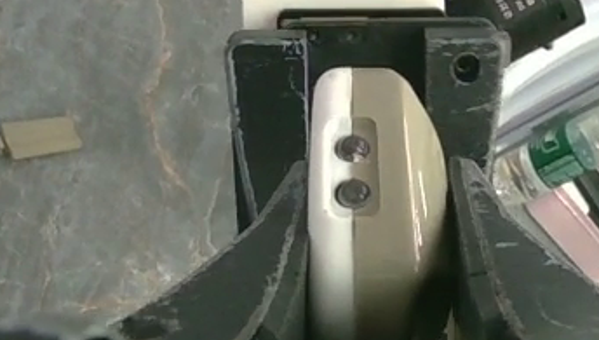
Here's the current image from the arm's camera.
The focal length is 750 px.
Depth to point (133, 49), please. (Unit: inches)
23.5in or so.
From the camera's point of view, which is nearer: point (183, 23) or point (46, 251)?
Point (46, 251) is closer.
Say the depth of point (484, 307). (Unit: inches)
Looks like 3.0in.
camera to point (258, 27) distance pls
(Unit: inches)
Close to 9.0in.
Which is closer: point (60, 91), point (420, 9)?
Point (420, 9).
